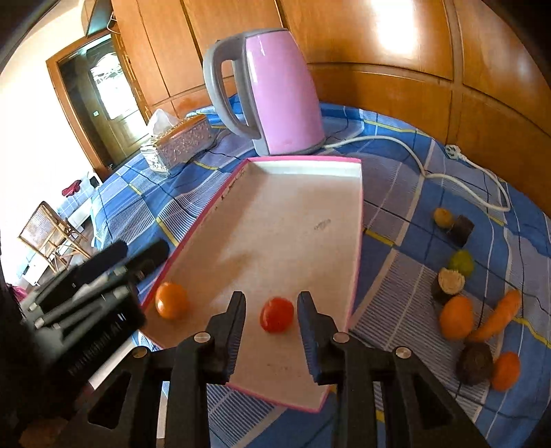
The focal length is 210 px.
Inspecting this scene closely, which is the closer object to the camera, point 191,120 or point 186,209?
point 186,209

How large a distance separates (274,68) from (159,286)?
335mm

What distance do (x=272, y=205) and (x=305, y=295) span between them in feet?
0.610

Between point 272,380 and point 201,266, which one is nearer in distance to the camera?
point 272,380

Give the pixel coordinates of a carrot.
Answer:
[496,315]

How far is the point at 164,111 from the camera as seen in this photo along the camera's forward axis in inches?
15.38

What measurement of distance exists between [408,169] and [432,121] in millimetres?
190

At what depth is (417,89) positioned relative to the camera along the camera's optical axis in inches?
10.29

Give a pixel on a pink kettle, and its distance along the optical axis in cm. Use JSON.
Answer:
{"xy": [275, 92], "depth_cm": 27.0}

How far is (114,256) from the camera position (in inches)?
5.69

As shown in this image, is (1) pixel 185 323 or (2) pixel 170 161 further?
(2) pixel 170 161

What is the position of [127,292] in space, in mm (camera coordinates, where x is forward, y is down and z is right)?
(74, 22, -62)

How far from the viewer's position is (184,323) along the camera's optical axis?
190 millimetres

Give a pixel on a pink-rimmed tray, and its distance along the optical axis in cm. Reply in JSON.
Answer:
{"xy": [358, 248], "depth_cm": 17.1}

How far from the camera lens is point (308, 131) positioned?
12.74 inches

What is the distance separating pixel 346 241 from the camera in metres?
0.215

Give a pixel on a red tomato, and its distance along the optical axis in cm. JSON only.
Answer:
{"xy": [276, 314], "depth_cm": 15.8}

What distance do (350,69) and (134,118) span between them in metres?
4.120

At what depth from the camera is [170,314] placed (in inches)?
7.09

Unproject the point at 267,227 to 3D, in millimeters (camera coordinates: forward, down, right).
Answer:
(255, -16, -5)

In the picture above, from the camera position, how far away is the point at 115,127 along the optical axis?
265.1cm

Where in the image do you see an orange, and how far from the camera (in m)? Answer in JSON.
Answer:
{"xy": [170, 301], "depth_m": 0.181}
